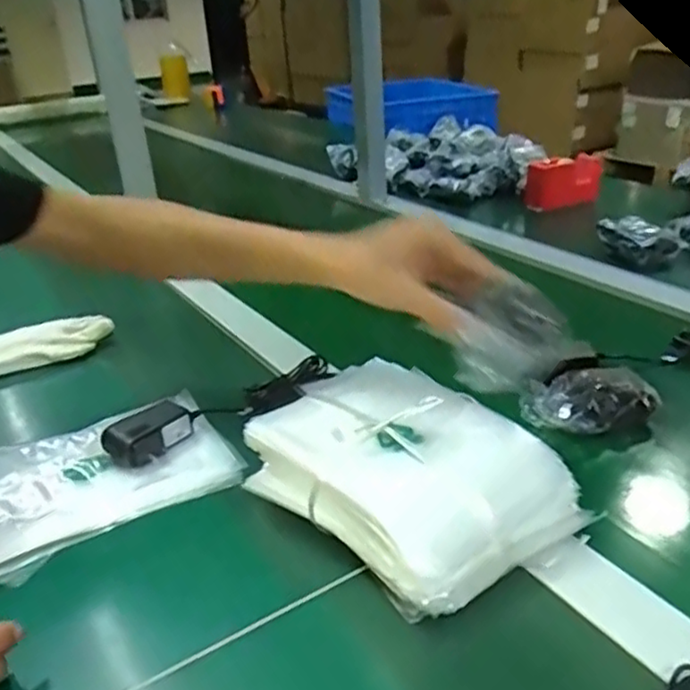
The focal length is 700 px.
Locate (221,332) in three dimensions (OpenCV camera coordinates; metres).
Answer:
(-0.164, -0.016, 0.923)

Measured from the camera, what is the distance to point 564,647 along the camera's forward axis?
40.9 cm

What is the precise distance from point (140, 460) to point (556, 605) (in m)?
0.358

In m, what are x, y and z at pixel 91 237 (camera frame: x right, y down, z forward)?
(-0.247, -0.105, 0.681)

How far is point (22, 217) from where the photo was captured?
643mm

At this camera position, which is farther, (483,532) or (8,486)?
(8,486)

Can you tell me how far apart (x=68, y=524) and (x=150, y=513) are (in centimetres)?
6.4

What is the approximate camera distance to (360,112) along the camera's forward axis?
1.340 meters

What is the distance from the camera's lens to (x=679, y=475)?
64.1 cm

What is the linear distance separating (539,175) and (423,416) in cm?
83.8

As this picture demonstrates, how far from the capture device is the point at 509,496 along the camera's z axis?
1.576 feet

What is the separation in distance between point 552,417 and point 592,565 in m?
0.176

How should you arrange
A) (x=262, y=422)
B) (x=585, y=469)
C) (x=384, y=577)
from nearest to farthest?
(x=384, y=577), (x=262, y=422), (x=585, y=469)

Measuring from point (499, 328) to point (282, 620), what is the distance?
260 mm

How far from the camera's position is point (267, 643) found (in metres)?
0.440

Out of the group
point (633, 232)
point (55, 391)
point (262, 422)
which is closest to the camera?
point (262, 422)

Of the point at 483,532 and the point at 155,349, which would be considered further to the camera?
the point at 155,349

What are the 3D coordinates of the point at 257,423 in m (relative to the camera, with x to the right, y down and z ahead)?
(-0.070, 0.063, 0.565)

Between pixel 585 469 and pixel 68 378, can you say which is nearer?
pixel 585 469

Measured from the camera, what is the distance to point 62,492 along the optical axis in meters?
0.585

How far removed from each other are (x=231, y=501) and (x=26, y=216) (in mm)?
329

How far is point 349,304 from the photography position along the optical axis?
62.6 cm

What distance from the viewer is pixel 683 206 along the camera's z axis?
1.132 metres
